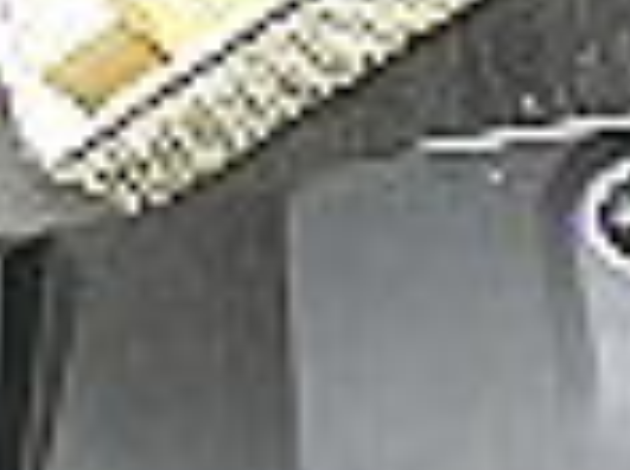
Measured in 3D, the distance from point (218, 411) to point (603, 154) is 23.9 centimetres.
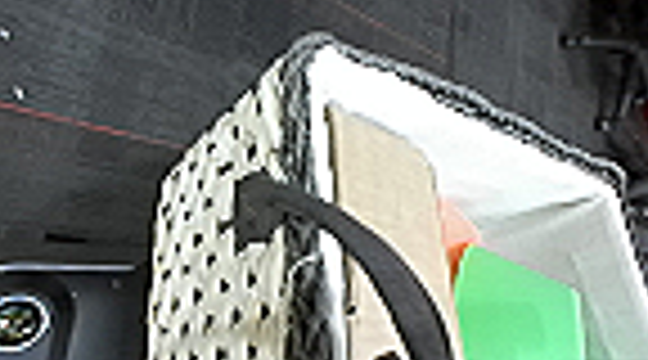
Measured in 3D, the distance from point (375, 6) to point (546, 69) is 84.5 centimetres.
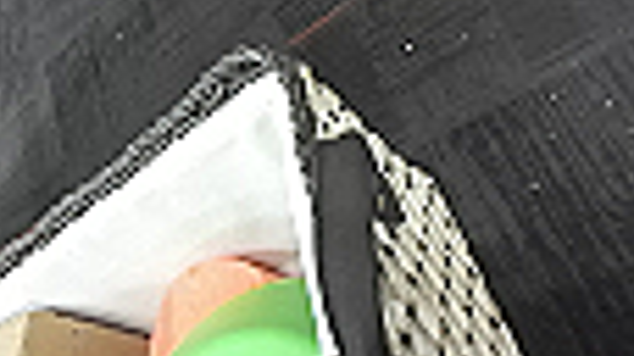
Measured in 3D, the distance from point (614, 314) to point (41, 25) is 130.7 centimetres.
